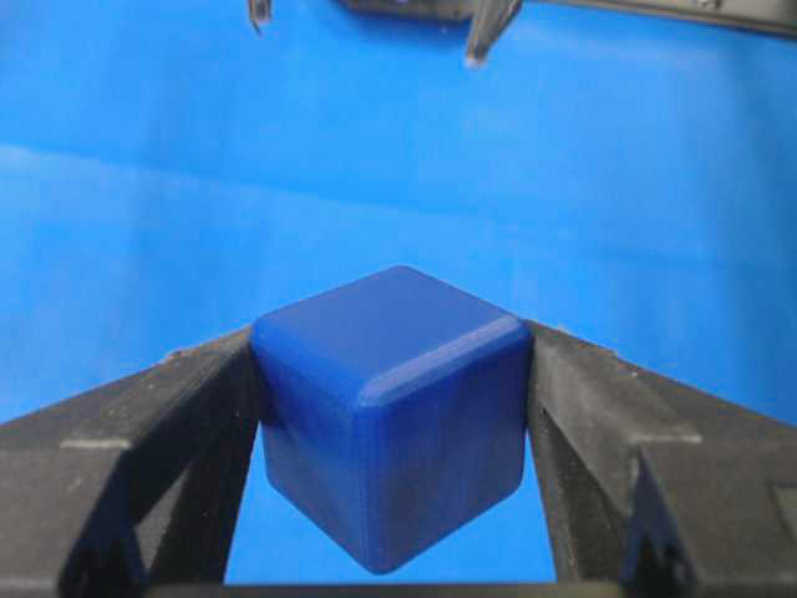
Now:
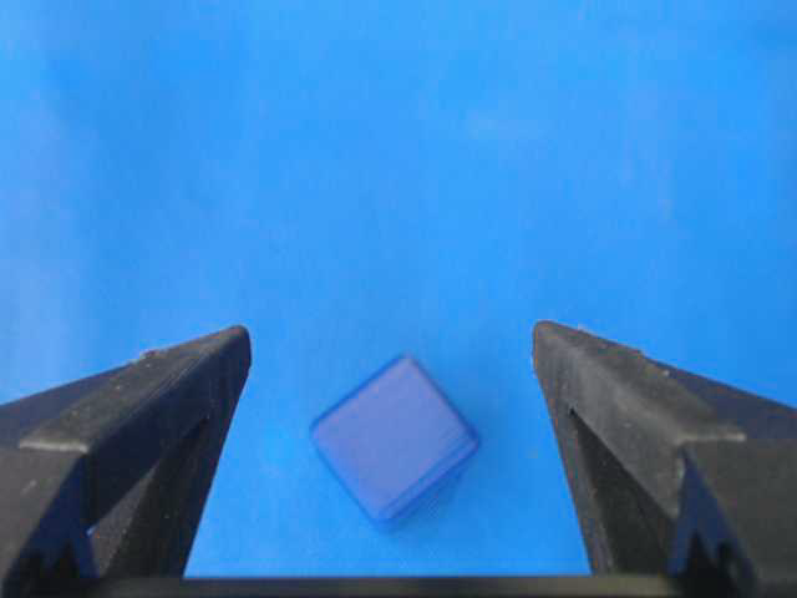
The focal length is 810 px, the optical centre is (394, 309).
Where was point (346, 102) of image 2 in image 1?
[306, 265]
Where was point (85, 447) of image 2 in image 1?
on the gripper
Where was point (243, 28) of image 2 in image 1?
[240, 213]
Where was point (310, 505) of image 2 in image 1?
[266, 522]
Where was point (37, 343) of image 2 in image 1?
hidden
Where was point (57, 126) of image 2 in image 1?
[111, 266]
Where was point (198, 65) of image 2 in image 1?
[209, 234]
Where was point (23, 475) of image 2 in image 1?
on the gripper
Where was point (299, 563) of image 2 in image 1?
[256, 560]
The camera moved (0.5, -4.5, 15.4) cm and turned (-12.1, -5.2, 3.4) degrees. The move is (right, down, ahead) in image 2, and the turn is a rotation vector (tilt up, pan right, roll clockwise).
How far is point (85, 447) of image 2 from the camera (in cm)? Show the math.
Match in image 1: it moves with the camera, so can't triangulate
Depth ≈ 8.9 cm
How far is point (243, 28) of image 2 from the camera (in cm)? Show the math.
Match in image 1: (240, 213)
Lens distortion: small
Corrected for the turn = (240, 213) rotated by (12.1, 5.2, -3.4) degrees = (299, 43)
Disparity in x = 299 − 243 = 56 px
Pixels from centre = 299 − 394 = -95 px
Depth = (focal length × move right − pixels from centre × move ahead) ÷ disparity = (810 × 0.5 − (-95) × 15.4) ÷ 56 = (405 − (-1463)) ÷ 56 = 1868 ÷ 56 = 33.4 cm
